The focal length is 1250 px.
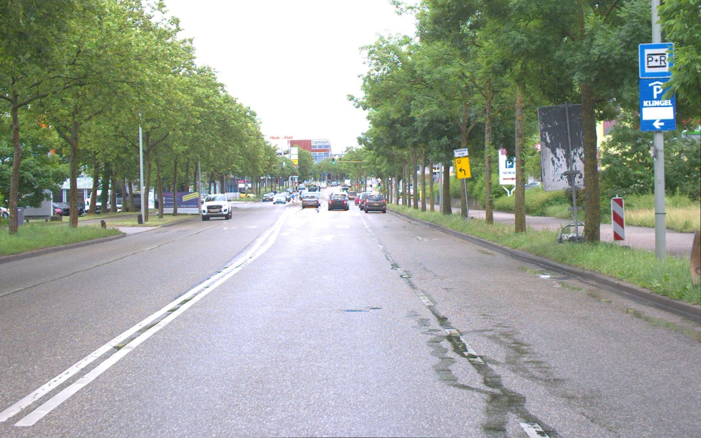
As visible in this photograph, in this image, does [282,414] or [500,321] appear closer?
[282,414]

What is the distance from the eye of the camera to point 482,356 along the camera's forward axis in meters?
11.8

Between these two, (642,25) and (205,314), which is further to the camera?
(642,25)

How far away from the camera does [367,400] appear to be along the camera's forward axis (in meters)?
9.33

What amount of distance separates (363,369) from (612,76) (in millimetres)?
15116

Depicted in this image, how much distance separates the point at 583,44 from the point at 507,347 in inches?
549

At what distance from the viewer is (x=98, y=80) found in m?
44.4

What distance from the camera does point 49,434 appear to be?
309 inches

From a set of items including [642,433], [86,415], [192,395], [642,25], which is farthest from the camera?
[642,25]

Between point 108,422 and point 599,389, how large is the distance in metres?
3.89

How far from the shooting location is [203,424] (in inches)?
328

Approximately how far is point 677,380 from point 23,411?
5264 millimetres

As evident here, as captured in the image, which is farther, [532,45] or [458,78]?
[458,78]

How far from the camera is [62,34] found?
2453cm

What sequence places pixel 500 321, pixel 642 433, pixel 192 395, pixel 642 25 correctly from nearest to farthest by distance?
1. pixel 642 433
2. pixel 192 395
3. pixel 500 321
4. pixel 642 25

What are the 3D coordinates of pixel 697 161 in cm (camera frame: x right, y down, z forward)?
(1472, -221, 5278)

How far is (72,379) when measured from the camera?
33.5 ft

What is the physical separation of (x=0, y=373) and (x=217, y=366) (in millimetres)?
1887

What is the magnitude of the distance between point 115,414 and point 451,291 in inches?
460

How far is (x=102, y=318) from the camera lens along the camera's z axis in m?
15.6

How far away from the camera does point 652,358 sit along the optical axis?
38.3ft

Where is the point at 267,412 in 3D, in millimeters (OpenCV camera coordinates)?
(-554, 1357, 8624)

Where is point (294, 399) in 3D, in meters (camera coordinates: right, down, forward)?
(-0.40, 1.36, 9.27)
